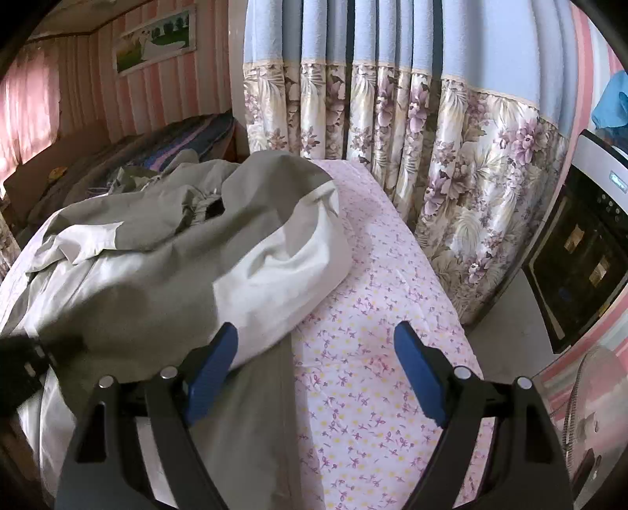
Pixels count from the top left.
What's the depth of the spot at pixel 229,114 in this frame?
2315 mm
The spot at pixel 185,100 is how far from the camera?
2331 mm
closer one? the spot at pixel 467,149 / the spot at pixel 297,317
The spot at pixel 297,317
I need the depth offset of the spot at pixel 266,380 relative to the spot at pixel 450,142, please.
-272 mm
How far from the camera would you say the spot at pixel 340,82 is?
415 mm
